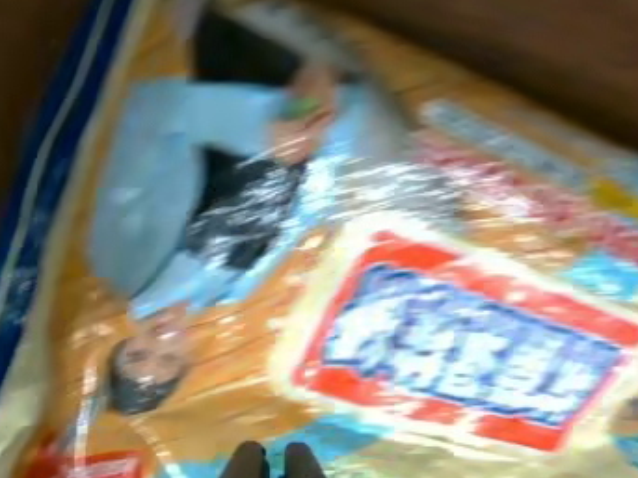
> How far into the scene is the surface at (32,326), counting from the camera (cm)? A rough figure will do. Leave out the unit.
11
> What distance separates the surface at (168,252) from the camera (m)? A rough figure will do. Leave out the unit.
0.11
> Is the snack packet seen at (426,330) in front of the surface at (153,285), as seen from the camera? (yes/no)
no
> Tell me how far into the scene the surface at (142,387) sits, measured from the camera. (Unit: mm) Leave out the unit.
119
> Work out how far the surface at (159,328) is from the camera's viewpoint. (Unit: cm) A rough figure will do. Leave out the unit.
12
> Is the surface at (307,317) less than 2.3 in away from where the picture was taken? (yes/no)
no
